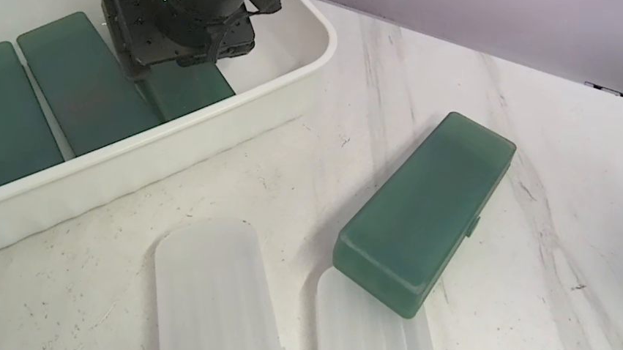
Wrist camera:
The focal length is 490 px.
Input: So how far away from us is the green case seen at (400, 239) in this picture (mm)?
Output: 347 mm
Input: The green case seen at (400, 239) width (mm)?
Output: 71 mm
